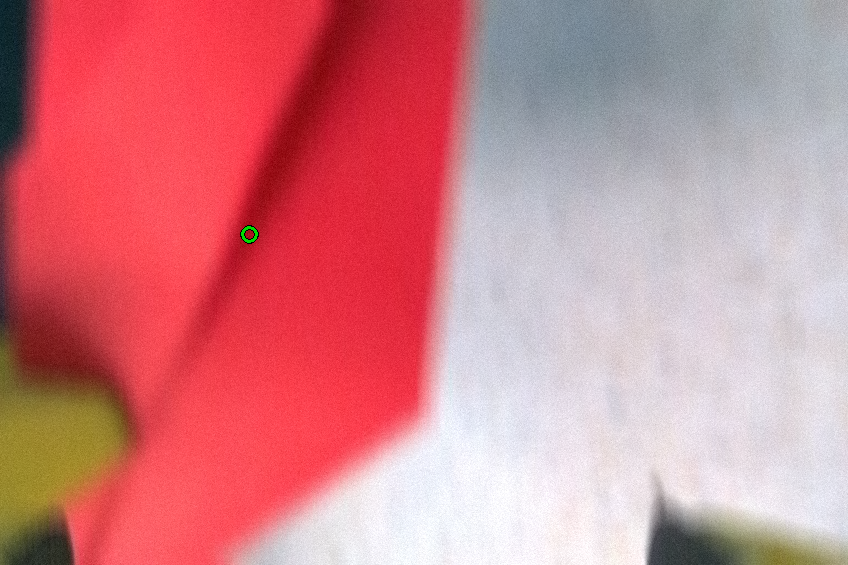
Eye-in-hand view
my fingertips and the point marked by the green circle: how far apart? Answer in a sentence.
From the end effector fingertips to the point marked by the green circle it is 9.8 cm.
